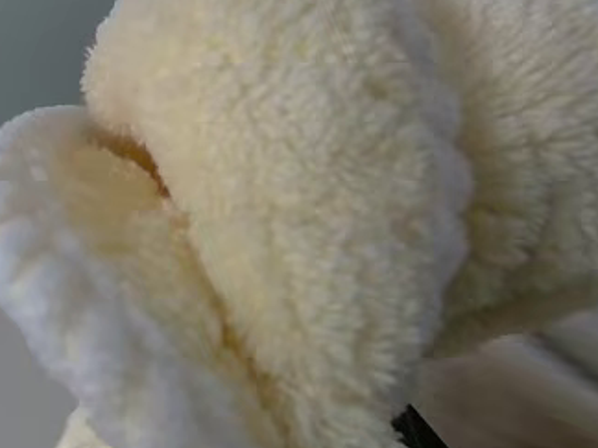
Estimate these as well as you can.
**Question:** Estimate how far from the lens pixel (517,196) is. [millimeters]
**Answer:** 77 mm

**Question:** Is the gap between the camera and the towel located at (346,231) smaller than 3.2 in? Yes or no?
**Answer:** yes

